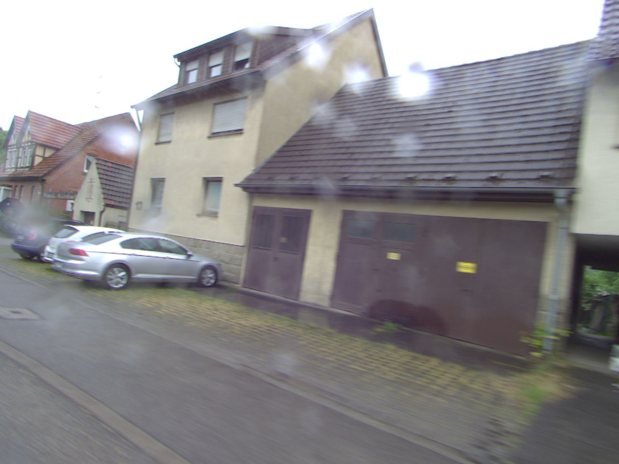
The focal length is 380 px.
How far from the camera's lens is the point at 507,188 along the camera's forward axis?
754 centimetres

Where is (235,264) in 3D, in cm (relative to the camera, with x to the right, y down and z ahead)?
(-250, 105, 1266)

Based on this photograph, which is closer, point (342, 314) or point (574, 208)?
point (574, 208)

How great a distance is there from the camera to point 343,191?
9.92 metres

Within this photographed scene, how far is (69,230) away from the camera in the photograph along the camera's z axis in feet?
39.8

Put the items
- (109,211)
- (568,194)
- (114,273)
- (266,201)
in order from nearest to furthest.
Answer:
1. (568,194)
2. (114,273)
3. (266,201)
4. (109,211)

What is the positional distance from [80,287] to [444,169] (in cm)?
911

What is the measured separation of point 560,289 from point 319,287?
17.9 feet

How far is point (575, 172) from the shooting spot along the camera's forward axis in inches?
289

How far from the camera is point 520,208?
25.9ft

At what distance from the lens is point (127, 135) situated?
29.1 metres

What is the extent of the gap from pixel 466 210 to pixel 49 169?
26807 mm

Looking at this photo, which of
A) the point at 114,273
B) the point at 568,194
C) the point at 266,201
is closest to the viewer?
the point at 568,194

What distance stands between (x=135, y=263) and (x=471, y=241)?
8.09 meters

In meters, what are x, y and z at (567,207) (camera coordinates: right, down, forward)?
(4.83, -0.45, 7.44)

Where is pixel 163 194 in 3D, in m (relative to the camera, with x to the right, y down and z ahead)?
(-6.11, -1.51, 15.71)

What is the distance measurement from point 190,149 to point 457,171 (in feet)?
34.1

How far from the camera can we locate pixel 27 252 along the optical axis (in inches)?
502

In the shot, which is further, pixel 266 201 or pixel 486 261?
pixel 266 201

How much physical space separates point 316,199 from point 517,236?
5133 mm

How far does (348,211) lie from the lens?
10278 millimetres

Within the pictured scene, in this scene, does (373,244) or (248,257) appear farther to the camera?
(248,257)

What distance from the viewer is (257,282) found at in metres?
12.0
